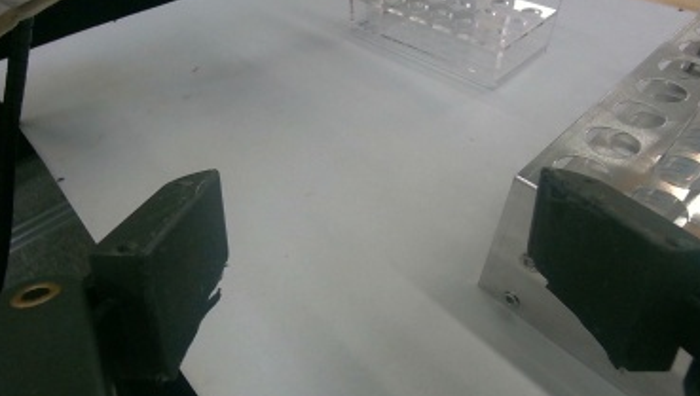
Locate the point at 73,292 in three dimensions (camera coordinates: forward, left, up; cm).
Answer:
(6.4, 4.3, -1.5)

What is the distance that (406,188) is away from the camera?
0.24 metres

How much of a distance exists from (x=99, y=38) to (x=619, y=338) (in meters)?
0.47

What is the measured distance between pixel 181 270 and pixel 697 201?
0.15 m

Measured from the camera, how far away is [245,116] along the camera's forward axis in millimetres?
299

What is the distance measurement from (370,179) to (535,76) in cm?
16.7

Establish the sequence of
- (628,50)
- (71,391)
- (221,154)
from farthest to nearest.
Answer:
1. (628,50)
2. (221,154)
3. (71,391)

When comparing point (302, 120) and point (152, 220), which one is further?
point (302, 120)

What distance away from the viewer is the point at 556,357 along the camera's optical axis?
17.3 cm

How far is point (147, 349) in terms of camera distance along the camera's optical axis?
71mm

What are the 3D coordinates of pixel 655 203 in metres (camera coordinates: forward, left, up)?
(0.133, -0.099, -0.002)

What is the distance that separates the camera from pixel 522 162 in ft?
0.83

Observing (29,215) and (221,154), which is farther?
(29,215)

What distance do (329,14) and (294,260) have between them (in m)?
0.29

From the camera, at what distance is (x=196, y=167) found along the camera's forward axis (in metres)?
0.27

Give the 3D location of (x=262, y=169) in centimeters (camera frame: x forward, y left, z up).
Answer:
(26.1, 5.5, 1.8)

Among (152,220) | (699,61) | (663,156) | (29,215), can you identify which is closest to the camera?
(152,220)

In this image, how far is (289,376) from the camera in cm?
17.4

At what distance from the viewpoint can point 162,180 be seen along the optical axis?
0.847 ft

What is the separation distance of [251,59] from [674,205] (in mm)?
317

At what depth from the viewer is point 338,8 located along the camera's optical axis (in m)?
0.41

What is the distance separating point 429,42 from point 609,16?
0.19 m

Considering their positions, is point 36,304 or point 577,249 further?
point 577,249
